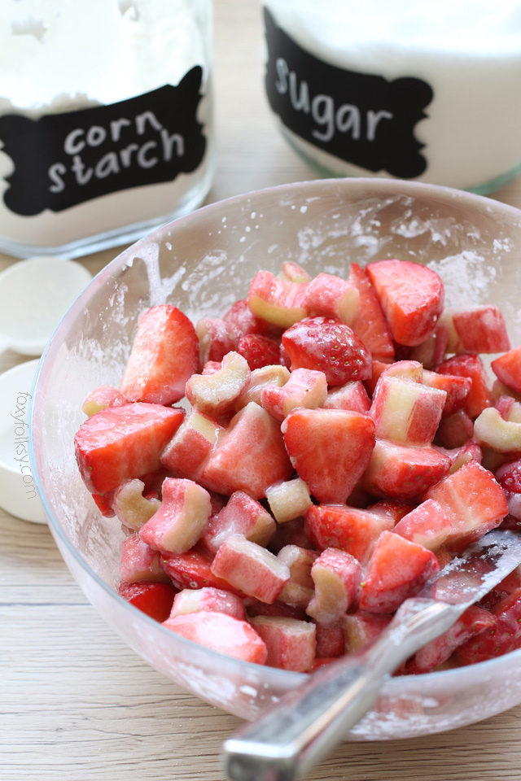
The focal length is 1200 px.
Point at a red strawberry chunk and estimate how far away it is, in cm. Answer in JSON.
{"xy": [123, 443], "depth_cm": 37.0}
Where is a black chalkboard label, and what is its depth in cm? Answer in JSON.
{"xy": [347, 107], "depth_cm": 48.2}
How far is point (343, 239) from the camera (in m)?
0.46
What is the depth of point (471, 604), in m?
0.35
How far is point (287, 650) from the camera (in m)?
0.34
